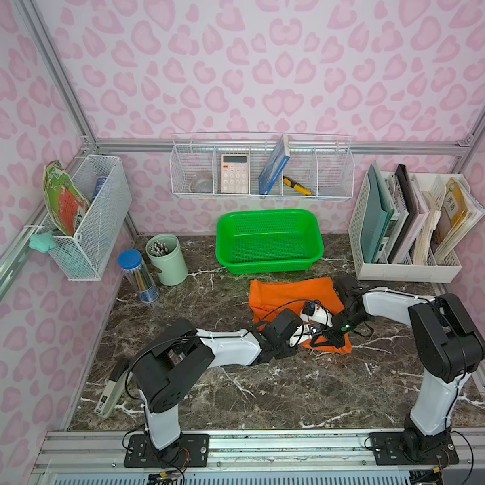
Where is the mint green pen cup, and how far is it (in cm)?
(165, 248), 95.4 cm
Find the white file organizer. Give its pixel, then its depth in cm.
(387, 225), 88.3 cm
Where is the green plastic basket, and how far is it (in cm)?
(254, 241), 120.8 cm
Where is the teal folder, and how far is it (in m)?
(378, 217), 0.882 m
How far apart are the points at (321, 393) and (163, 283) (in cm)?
63.9
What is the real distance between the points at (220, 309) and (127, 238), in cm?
53.0
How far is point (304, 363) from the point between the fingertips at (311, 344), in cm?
5.7
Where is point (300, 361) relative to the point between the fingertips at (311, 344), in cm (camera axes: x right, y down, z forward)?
-3.4, 4.6, -0.9
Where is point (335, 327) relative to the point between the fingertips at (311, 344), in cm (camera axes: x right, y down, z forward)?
5.5, -6.9, -7.3
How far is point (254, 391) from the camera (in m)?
0.844
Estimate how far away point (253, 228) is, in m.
1.215
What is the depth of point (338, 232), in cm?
125.5
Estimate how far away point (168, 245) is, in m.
0.985
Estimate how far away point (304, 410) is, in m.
0.812
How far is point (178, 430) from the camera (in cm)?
63.7
